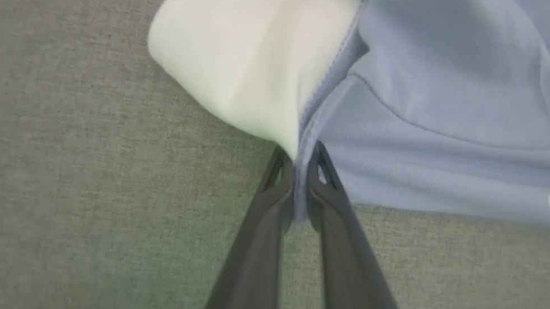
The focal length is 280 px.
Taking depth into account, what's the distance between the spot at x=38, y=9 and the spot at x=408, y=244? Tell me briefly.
Approximately 19.0 cm.

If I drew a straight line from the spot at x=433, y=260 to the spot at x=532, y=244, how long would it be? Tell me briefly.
Around 5.3 cm, point to point.

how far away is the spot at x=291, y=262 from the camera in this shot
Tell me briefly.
The depth is 11.9 cm.

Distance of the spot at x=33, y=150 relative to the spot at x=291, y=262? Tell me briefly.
Around 11.4 cm.

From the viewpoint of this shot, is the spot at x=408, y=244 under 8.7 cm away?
No

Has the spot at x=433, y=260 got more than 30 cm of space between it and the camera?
No

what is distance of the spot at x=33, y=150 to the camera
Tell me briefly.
Roughly 11.2 cm.

